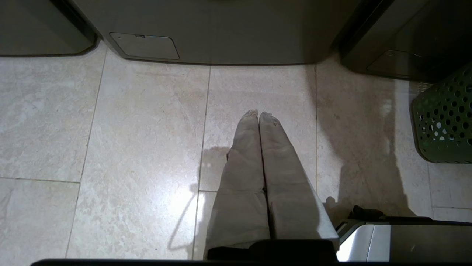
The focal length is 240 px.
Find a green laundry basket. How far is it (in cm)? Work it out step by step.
Location: (441, 106)
Edges: (441, 81), (441, 162)
Apparent span = 162 - 81 = 81 px
Actual span ≈ 21.4 cm
Distance from the camera = focal length · actual span / apparent span = 240 · 21.4 / 81 = 63.4 cm
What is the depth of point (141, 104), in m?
0.72
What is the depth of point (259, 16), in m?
0.53
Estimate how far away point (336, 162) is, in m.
0.70
